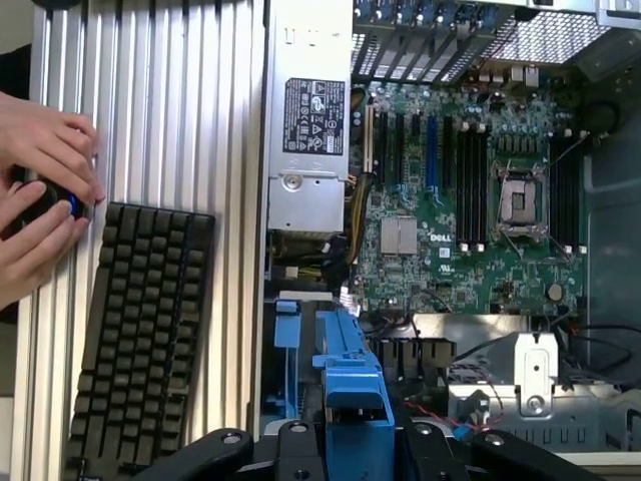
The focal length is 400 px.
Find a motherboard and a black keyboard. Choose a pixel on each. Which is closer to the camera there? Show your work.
Motherboard: pixel (475, 224), depth: about 48.8 cm
Black keyboard: pixel (127, 423), depth: about 43.7 cm
Compare the depths: 43.7 < 48.8
Closer: black keyboard
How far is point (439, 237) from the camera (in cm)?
48.5
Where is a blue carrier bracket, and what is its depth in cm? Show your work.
Pixel: (359, 430)
Edges: (325, 400), (385, 392)
Span in pixels = sqrt((385 - 325)^2 + (400 - 392)^2) = 61 px
Physical span: about 1.7 cm
Depth = focal length * physical span / span in pixels = 400 * 1.7 / 61 = 11.1 cm
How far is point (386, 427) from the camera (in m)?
0.102
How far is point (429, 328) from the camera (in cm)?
48.8
